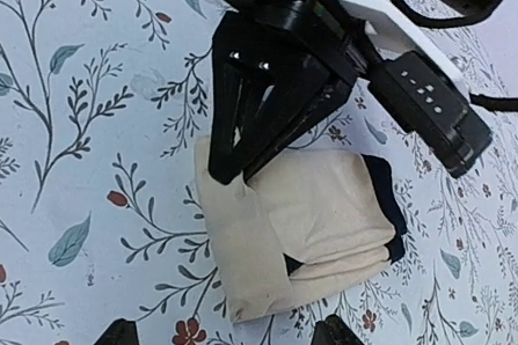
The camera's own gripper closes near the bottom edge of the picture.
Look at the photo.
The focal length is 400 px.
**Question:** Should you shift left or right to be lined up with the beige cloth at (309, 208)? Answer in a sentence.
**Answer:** In this image, the beige cloth at (309, 208) sits on the gripper's right.

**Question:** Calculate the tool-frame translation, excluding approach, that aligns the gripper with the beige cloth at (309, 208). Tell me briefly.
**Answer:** Shift 5 cm to the right and 4 cm down.

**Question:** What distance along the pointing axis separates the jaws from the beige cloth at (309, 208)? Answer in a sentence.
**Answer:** Measured along the approach axis, the fingertips are short of the beige cloth at (309, 208) by 12 cm.

